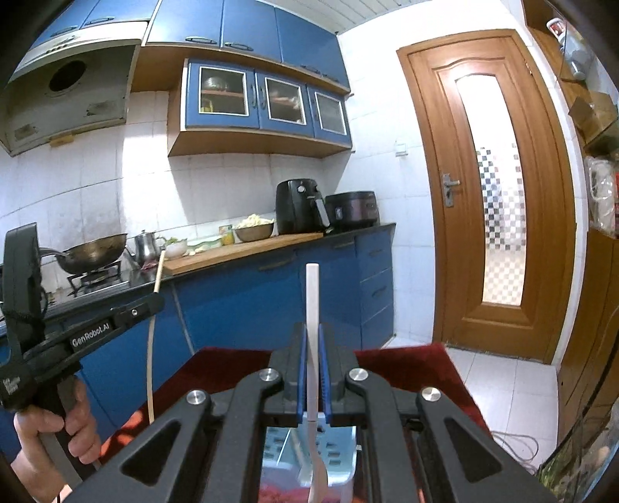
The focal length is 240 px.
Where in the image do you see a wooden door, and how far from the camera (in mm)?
(499, 194), 890 mm

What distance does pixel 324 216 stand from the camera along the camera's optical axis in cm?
112.6

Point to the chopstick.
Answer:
(149, 367)

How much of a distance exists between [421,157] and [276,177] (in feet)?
2.905

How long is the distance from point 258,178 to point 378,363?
122.8 cm

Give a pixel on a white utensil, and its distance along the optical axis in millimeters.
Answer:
(312, 294), 120 millimeters

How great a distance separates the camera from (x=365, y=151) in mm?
1386

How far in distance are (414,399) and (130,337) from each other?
710mm

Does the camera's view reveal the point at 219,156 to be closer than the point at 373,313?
Yes

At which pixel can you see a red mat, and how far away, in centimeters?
(426, 368), 36.4 centimeters

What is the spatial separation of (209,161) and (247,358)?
3.493 ft

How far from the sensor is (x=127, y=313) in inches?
5.47

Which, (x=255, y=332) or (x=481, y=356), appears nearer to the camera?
(x=255, y=332)

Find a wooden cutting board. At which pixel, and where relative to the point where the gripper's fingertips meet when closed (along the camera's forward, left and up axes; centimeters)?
(248, 248), offset (63.3, 20.5, 10.3)

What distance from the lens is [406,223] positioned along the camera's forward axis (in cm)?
133.4

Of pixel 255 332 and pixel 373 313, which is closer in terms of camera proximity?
pixel 255 332

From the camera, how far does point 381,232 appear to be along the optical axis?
1336mm

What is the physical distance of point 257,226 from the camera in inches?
38.93

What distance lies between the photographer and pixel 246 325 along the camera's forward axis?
776 mm

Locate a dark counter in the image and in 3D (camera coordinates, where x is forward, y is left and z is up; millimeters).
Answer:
(348, 232), at (1078, -177, 164)

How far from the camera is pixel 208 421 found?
0.198 feet

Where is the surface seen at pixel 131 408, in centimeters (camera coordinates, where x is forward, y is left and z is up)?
(48.0, 55.4, -43.6)

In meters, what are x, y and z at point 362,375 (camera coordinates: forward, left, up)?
(0.079, -0.019, -0.039)
